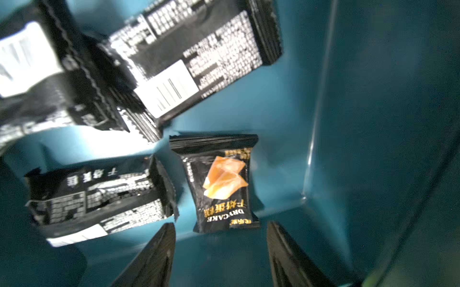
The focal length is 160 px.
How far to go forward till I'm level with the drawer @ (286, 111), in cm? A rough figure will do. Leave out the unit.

5

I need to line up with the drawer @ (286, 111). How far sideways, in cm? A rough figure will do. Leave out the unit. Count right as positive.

4

